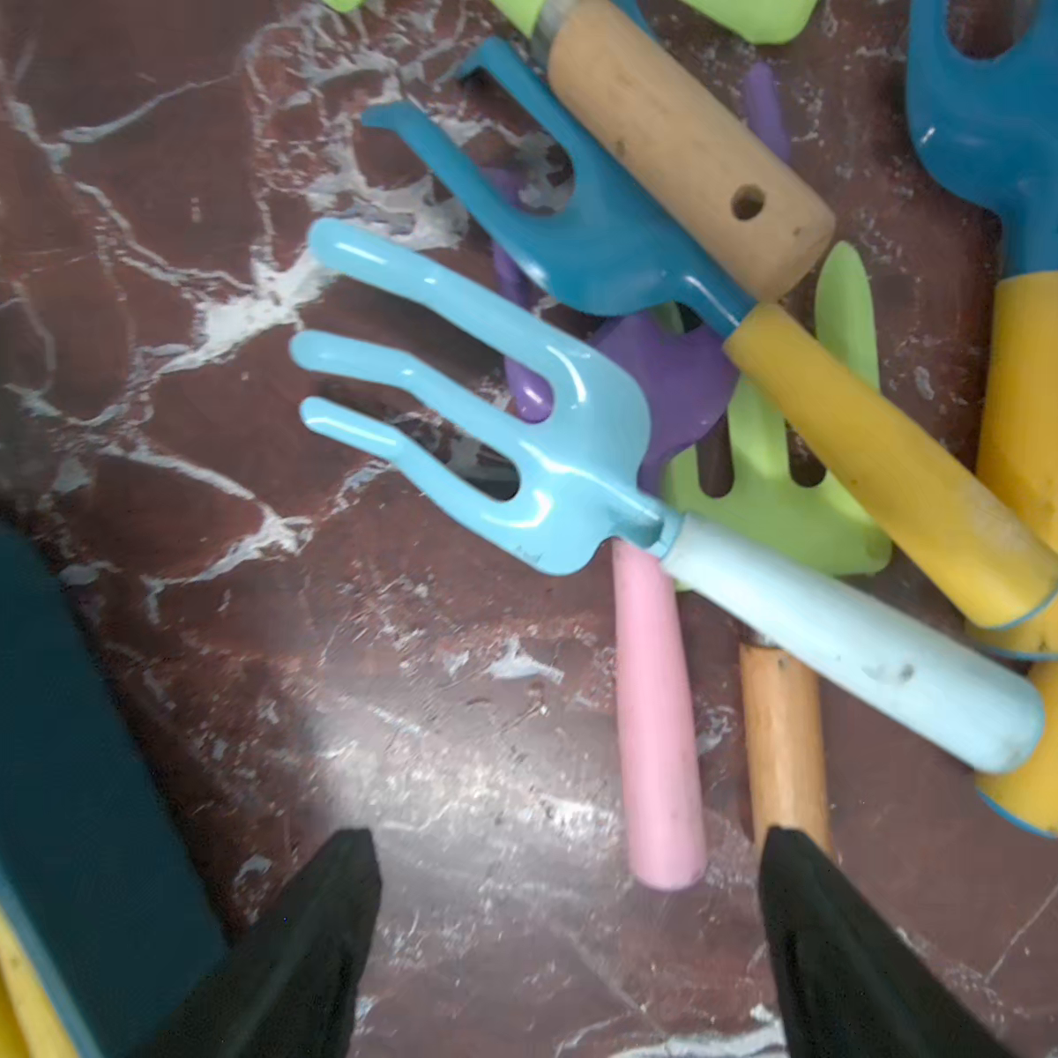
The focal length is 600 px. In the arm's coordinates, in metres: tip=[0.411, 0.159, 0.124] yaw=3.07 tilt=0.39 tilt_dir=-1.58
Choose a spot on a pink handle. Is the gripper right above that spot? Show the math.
Pink handle: pixel (651, 716)
Where the gripper would land: (575, 654)
Gap right in the picture ≈ 0.024 m
Gap up in the picture ≈ -0.010 m
Picture right, in the arm's axes = (cos(yaw), sin(yaw)) = (cos(3.07), sin(3.07)) = (-0.997, 0.072)
Picture up, in the arm's axes = (-sin(yaw), cos(yaw)) = (-0.072, -0.997)
Move = gap right * picture right + gap up * picture up = 0.024 * (-0.997, 0.072) + (-0.010) * (-0.072, -0.997) = (-0.023, 0.012) m
Goal = tip + move = (0.411, 0.159) + (-0.023, 0.012) = (0.388, 0.171) m
Length of the move = sqrt((-0.023)^2 + 0.012^2) = 0.026 m
Lined up (within 0.02 m)? 0.026 >= 0.02, so no
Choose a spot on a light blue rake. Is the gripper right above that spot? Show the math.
Light blue rake: pixel (577, 469)
Where the gripper would land: (575, 654)
Gap right in the picture ≈ 0.001 m
Gap up in the picture ≈ 0.058 m
Picture right, in the arm's axes = (cos(yaw), sin(yaw)) = (cos(3.07), sin(3.07)) = (-0.997, 0.072)
Picture up, in the arm's axes = (-sin(yaw), cos(yaw)) = (-0.072, -0.997)
Move = gap right * picture right + gap up * picture up = 0.001 * (-0.997, 0.072) + 0.058 * (-0.072, -0.997) = (-0.005, -0.058) m
Goal = tip + move = (0.411, 0.159) + (-0.005, -0.058) = (0.406, 0.101) m
Length of the move = sqrt((-0.005)^2 + (-0.058)^2) = 0.058 m
Lined up (within 0.02 m)? 0.058 >= 0.02, so no
